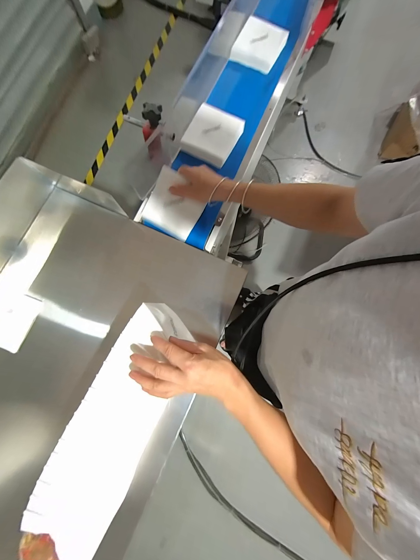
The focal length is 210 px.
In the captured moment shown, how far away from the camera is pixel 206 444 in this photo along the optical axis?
4.382 ft

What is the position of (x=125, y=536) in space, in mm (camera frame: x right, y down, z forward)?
(-158, 481, 399)

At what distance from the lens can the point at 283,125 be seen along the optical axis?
144.5cm

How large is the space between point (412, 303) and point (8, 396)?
2.763ft

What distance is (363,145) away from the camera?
151.3cm

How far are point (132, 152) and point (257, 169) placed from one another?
1058mm

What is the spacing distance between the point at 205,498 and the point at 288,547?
474mm

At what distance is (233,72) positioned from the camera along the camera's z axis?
562 millimetres

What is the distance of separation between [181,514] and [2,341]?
1438 mm

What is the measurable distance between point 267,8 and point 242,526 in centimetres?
234.1

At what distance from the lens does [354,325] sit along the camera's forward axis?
183 mm

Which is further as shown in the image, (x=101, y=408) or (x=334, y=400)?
(x=101, y=408)

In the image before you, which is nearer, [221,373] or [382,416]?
[382,416]

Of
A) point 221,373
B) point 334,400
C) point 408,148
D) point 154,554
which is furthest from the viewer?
point 408,148

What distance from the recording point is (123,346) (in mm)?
335

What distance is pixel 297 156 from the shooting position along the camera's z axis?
144.1cm

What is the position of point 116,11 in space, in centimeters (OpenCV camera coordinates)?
(-72.7, -209.9, 166.1)

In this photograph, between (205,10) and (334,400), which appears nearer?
(334,400)

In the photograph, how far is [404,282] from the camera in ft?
0.539

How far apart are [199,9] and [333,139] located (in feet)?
4.891

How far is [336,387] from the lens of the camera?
7.41 inches

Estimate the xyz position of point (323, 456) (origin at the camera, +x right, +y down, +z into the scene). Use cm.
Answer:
(10.0, 15.6, 18.8)

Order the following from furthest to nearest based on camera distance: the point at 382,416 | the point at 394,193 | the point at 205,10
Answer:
the point at 205,10
the point at 394,193
the point at 382,416
